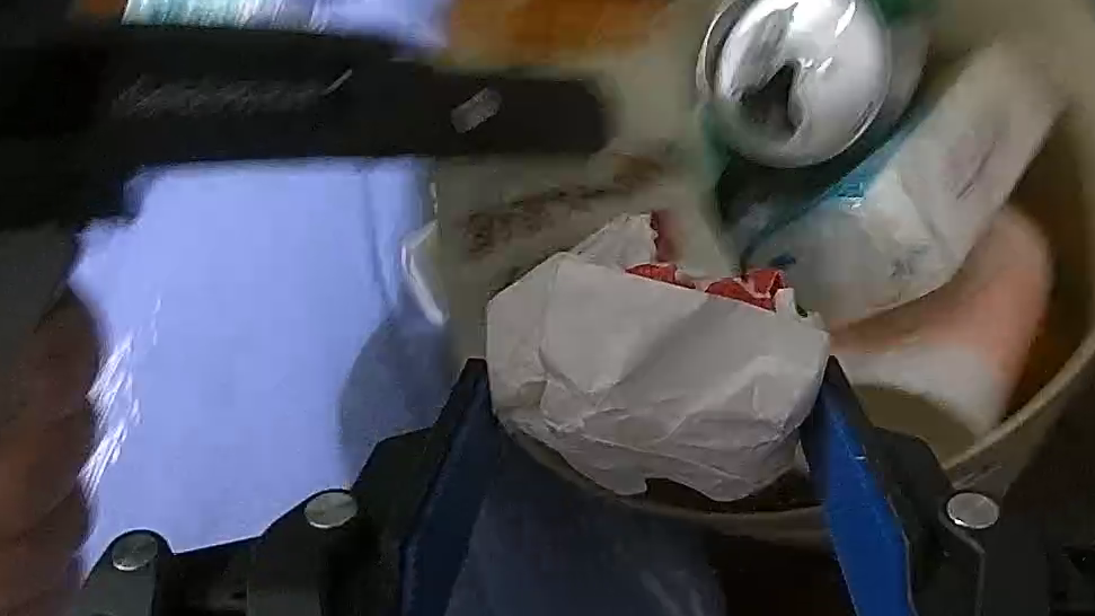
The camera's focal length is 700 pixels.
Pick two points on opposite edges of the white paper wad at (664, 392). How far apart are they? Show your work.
Actual span ≈ 5.1 cm
Endpoints: (487, 344), (797, 429)
Apparent span = sqrt((797 - 487)^2 + (429 - 344)^2) = 321 px
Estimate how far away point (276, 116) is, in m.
0.071
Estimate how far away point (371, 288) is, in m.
0.203
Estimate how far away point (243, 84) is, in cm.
6.6
